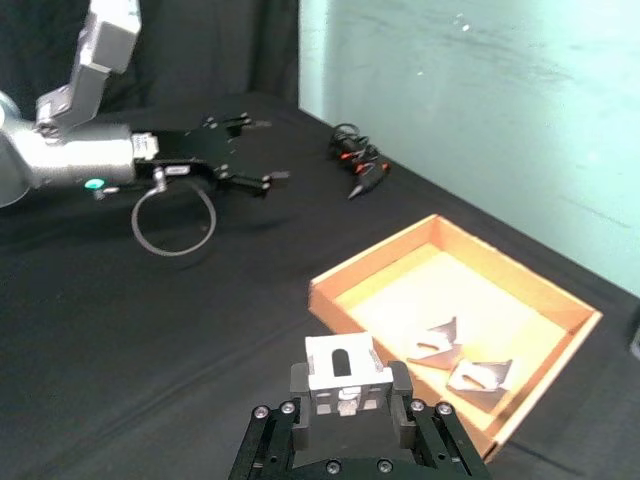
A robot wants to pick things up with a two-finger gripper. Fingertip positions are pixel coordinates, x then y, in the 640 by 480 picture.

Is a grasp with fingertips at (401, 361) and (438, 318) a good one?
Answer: No

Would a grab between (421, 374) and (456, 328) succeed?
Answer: Yes

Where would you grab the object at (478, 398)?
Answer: [[444, 377], [464, 341]]

